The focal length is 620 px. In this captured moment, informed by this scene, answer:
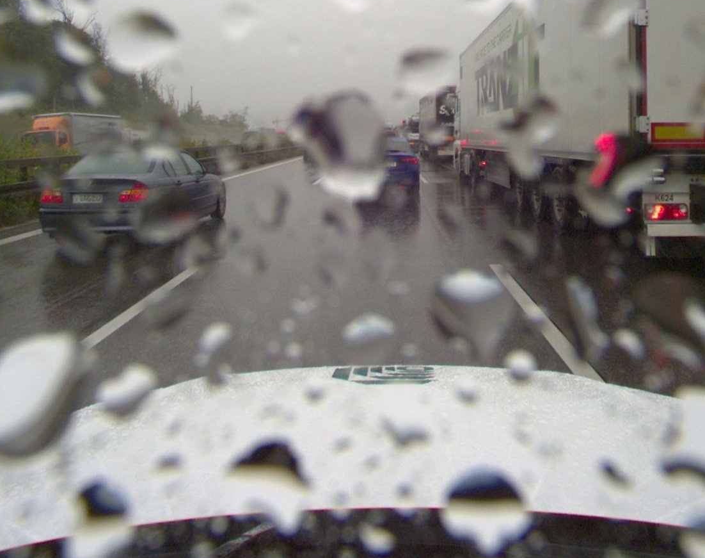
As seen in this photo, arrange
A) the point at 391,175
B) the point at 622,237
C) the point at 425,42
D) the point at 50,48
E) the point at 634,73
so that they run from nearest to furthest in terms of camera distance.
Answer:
the point at 634,73
the point at 622,237
the point at 50,48
the point at 391,175
the point at 425,42

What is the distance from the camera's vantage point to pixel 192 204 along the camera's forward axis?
972 centimetres

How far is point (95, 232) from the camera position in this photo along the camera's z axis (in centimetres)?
799

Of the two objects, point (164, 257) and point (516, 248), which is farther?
point (164, 257)

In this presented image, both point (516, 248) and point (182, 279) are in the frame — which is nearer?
point (516, 248)

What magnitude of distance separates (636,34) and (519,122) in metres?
5.19

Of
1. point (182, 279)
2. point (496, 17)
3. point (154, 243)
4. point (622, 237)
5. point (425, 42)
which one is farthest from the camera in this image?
point (425, 42)

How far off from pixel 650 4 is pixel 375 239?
1001cm

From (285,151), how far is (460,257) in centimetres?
1790

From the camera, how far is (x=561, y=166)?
6.10m

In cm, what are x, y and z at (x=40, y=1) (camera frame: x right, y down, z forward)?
(-566, -491, 1064)

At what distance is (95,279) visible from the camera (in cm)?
809

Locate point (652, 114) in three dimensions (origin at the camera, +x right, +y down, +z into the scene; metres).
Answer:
(2.84, -1.50, 5.55)

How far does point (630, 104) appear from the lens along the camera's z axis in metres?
5.62

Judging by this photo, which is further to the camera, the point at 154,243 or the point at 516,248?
the point at 154,243

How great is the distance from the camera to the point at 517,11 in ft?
33.8

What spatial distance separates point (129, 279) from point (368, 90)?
837 centimetres

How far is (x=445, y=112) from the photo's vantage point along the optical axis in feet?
98.2

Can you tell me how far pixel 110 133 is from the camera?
7754mm

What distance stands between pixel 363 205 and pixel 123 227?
25.7ft

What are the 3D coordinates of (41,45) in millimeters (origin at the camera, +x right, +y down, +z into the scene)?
(-5646, -4155, 10866)

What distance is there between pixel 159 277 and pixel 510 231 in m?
4.50

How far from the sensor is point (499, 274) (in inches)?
262
